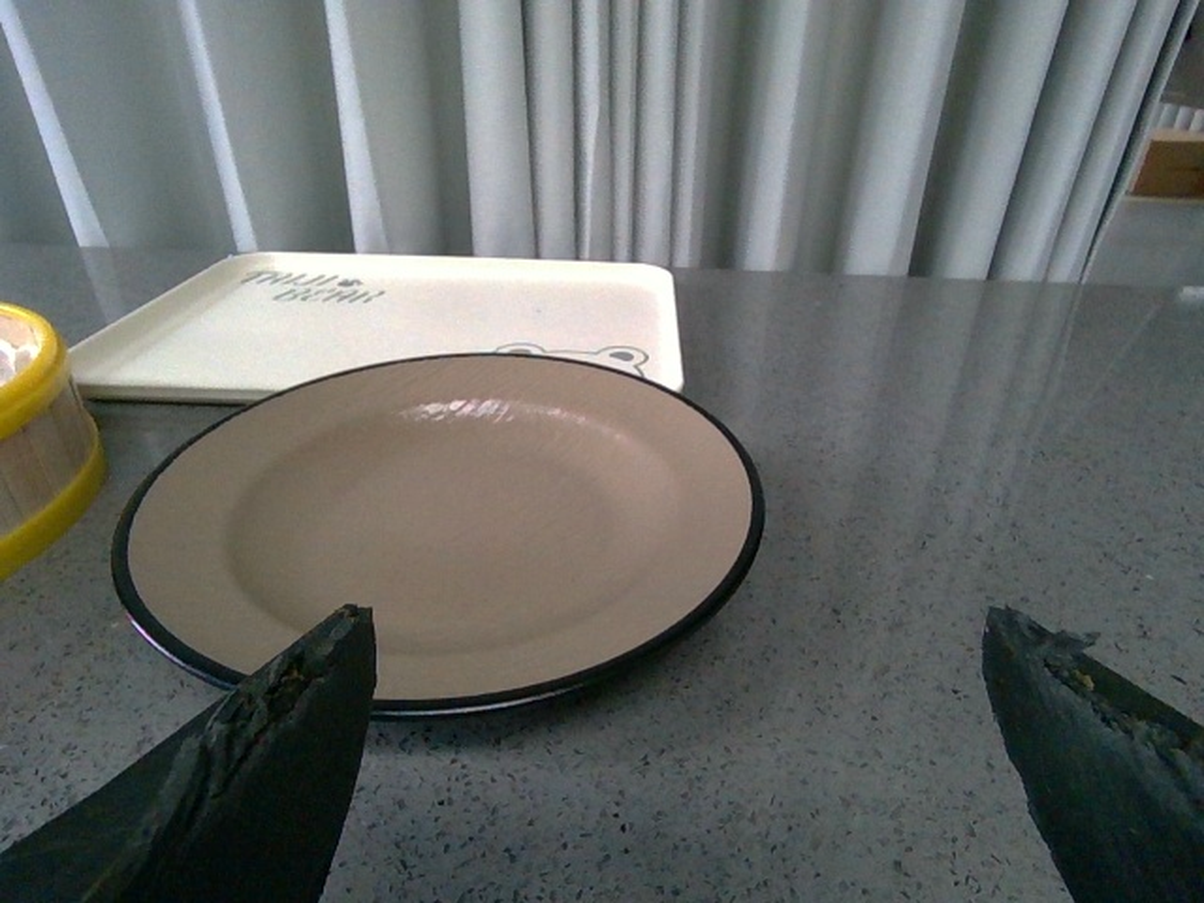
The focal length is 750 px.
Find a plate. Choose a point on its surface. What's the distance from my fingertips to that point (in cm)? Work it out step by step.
Where the fingertips would meet: at (661, 629), depth ≈ 10.0 cm
Plate: at (537, 518), depth ≈ 30.3 cm
Ahead = object depth − fingertip depth = 30.3 − 10.0 = 20.3 cm
Right of the fingertips ≈ -3.4 cm
Down from the fingertips ≈ 0.1 cm
Straight-line distance = √(ahead² + right² + down²) = √(20.3² + (-3.4)² + 0.1²) = 20.6 cm
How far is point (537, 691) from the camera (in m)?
0.19
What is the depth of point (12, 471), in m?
0.30
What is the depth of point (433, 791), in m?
0.22
